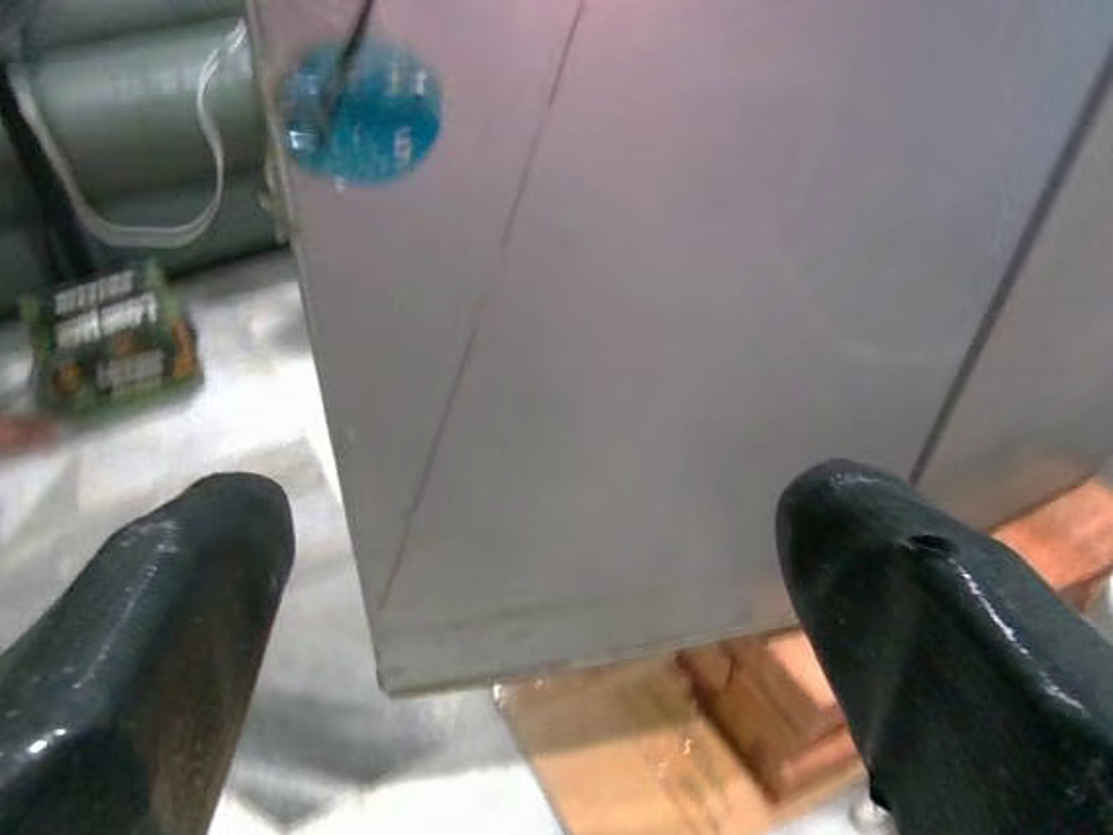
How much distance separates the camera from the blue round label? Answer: Roughly 32.1 centimetres.
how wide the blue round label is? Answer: Looks like 6.4 centimetres.
